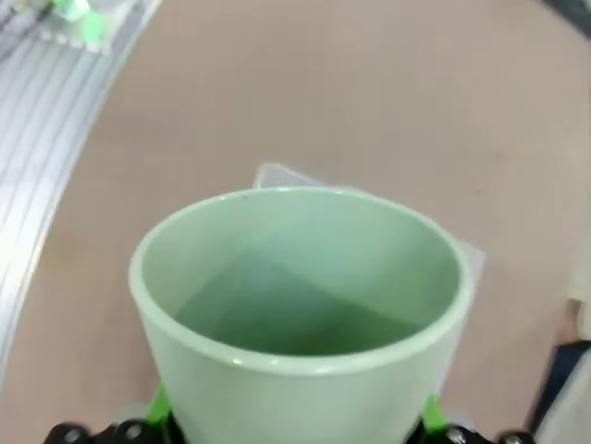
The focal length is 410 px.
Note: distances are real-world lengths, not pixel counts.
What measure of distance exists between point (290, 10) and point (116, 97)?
0.697 feet

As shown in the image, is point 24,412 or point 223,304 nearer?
point 223,304

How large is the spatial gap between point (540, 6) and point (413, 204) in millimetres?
426

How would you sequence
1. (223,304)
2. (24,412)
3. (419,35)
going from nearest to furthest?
(223,304) < (24,412) < (419,35)

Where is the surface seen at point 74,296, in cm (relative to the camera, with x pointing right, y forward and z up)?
(-21.0, 35.0, -6.9)

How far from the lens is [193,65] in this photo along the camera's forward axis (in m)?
0.397

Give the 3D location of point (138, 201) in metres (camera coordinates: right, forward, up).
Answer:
(-0.148, 0.371, 0.020)

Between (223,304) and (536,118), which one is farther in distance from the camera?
(536,118)

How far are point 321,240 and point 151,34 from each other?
373 mm

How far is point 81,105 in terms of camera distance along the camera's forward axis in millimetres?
506

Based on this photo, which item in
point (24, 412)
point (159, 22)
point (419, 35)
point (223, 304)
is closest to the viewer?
point (223, 304)

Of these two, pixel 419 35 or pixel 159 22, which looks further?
pixel 419 35

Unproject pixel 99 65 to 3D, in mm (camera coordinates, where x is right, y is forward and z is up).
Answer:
(-275, 514, 227)

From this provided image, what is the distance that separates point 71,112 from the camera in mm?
503

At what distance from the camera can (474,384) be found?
0.410 meters

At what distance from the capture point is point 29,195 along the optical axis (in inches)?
18.97

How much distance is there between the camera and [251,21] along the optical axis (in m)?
0.415

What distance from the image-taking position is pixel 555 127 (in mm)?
474

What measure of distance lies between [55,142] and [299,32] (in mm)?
356

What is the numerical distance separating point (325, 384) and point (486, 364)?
0.434m

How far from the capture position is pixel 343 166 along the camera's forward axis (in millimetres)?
410

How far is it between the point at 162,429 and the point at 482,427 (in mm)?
443

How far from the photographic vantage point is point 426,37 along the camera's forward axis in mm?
451
